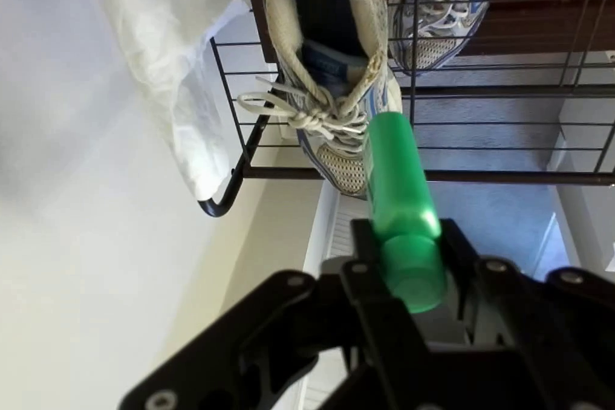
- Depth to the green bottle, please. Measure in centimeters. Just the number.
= 17.1
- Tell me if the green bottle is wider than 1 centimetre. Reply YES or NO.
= YES
